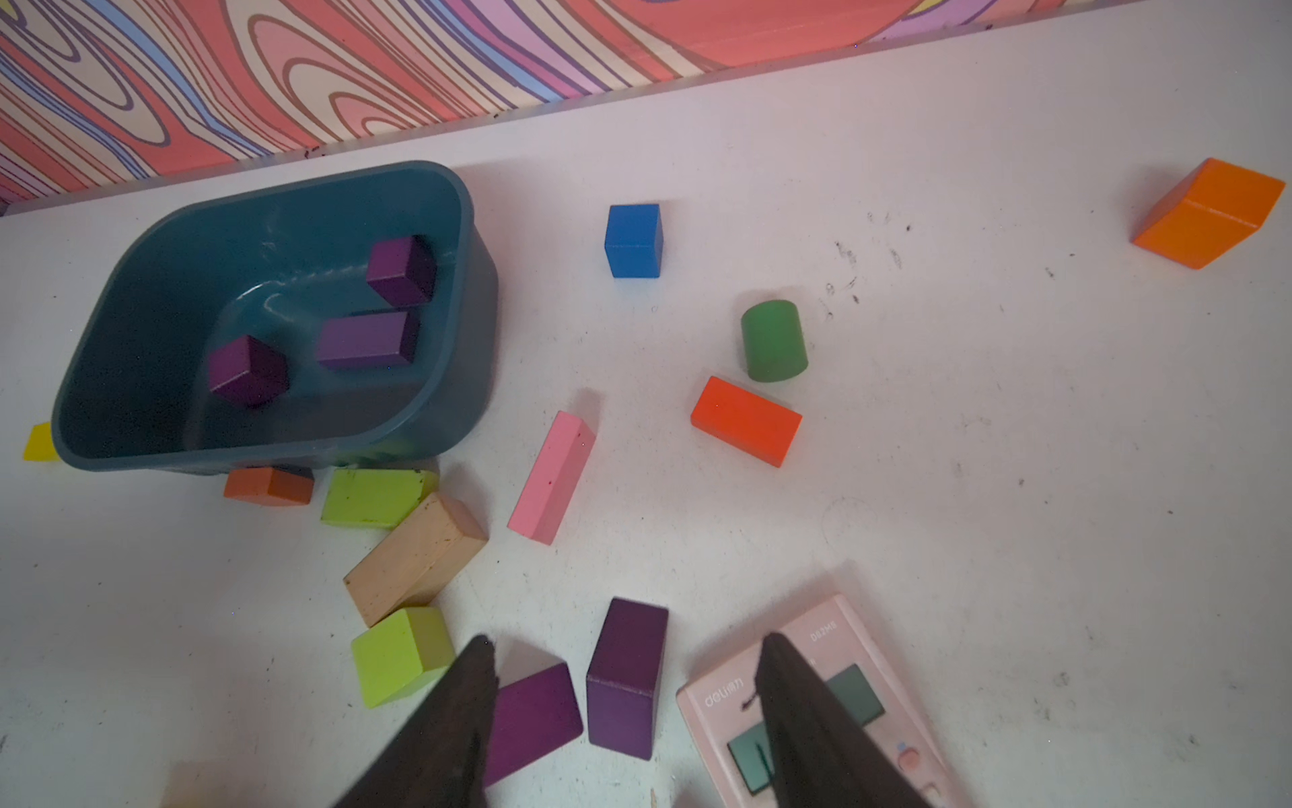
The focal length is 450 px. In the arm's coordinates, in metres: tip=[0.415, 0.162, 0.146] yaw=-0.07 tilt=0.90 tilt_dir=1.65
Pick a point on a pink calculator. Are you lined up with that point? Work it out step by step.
Pink calculator: pixel (828, 632)
Where the gripper would land if lowered straight down: (676, 640)
Offset right in the picture: about 0.066 m
Offset up in the picture: about 0.005 m
Picture right, in the arm's axes = (cos(yaw), sin(yaw)) = (cos(-0.07), sin(-0.07)) = (0.998, -0.070)
Picture up, in the arm's axes = (-sin(yaw), cos(yaw)) = (0.070, 0.998)
Move = offset right * picture right + offset up * picture up = 0.066 * (0.998, -0.070) + 0.005 * (0.070, 0.998) = (0.066, 0.000) m
New position = tip + move = (0.415, 0.162) + (0.066, 0.000) = (0.481, 0.162) m
Length of the move = sqrt(0.066^2 + 0.000^2) = 0.066 m
Lined up (within 0.02 m)? 0.066 >= 0.02, so no
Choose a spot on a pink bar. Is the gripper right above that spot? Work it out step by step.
Pink bar: pixel (567, 447)
Where the gripper would land if lowered straight down: (676, 640)
Offset right in the picture: about -0.049 m
Offset up in the picture: about 0.082 m
Picture right, in the arm's axes = (cos(yaw), sin(yaw)) = (cos(-0.07), sin(-0.07)) = (0.998, -0.070)
Picture up, in the arm's axes = (-sin(yaw), cos(yaw)) = (0.070, 0.998)
Move = offset right * picture right + offset up * picture up = -0.049 * (0.998, -0.070) + 0.082 * (0.070, 0.998) = (-0.043, 0.085) m
New position = tip + move = (0.415, 0.162) + (-0.043, 0.085) = (0.372, 0.247) m
Length of the move = sqrt((-0.043)^2 + 0.085^2) = 0.095 m
Lined up (within 0.02 m)? 0.095 >= 0.02, so no
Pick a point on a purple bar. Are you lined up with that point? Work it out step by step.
Purple bar: pixel (535, 714)
Where the gripper would land if lowered straight down: (676, 640)
Offset right in the picture: about -0.061 m
Offset up in the picture: about -0.028 m
Picture right, in the arm's axes = (cos(yaw), sin(yaw)) = (cos(-0.07), sin(-0.07)) = (0.998, -0.070)
Picture up, in the arm's axes = (-sin(yaw), cos(yaw)) = (0.070, 0.998)
Move = offset right * picture right + offset up * picture up = -0.061 * (0.998, -0.070) + (-0.028) * (0.070, 0.998) = (-0.063, -0.024) m
New position = tip + move = (0.415, 0.162) + (-0.063, -0.024) = (0.352, 0.138) m
Length of the move = sqrt((-0.063)^2 + (-0.024)^2) = 0.067 m
Lined up (within 0.02 m)? 0.067 >= 0.02, so no
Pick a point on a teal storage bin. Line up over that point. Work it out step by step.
Teal storage bin: pixel (253, 262)
Where the gripper would land if lowered straight down: (676, 640)
Offset right in the picture: about -0.293 m
Offset up in the picture: about 0.225 m
Picture right, in the arm's axes = (cos(yaw), sin(yaw)) = (cos(-0.07), sin(-0.07)) = (0.998, -0.070)
Picture up, in the arm's axes = (-sin(yaw), cos(yaw)) = (0.070, 0.998)
Move = offset right * picture right + offset up * picture up = -0.293 * (0.998, -0.070) + 0.225 * (0.070, 0.998) = (-0.277, 0.245) m
New position = tip + move = (0.415, 0.162) + (-0.277, 0.245) = (0.138, 0.407) m
Length of the move = sqrt((-0.277)^2 + 0.245^2) = 0.370 m
Lined up before the move (within 0.02 m)? 0.370 >= 0.02, so no
